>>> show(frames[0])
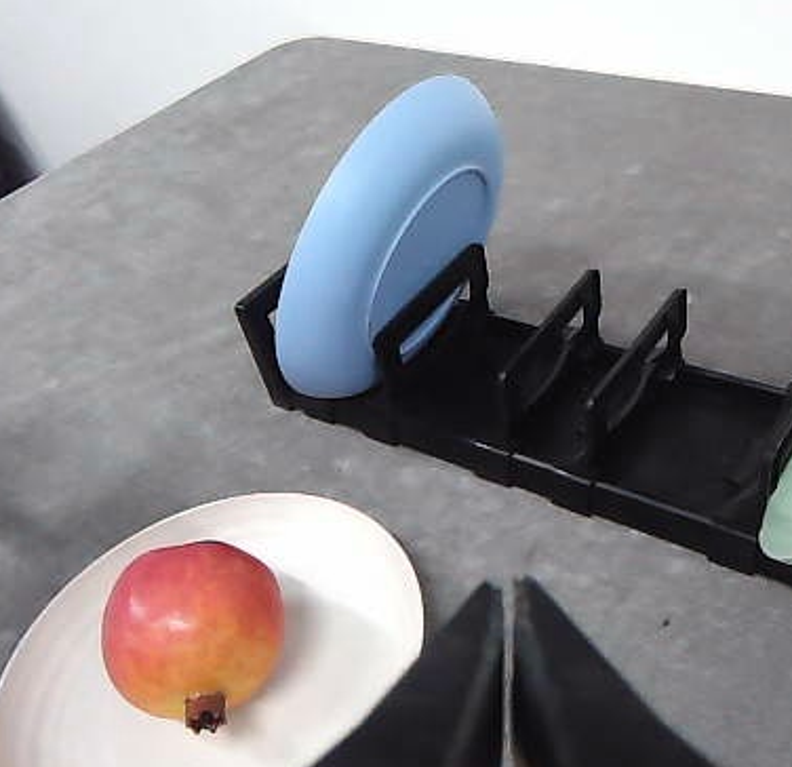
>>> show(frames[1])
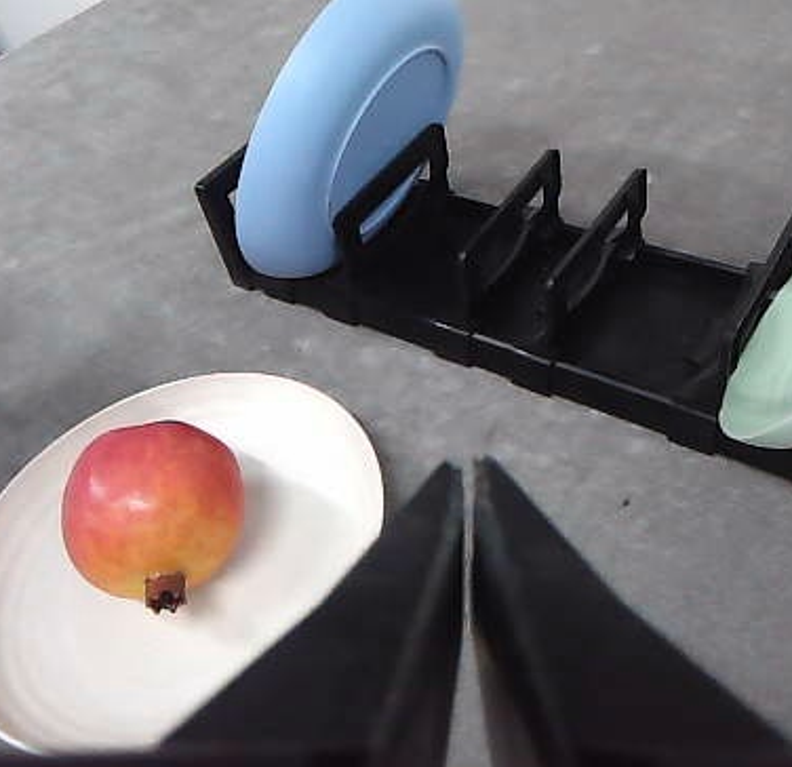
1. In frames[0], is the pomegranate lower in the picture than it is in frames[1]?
yes
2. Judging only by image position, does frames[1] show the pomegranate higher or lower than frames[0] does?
higher
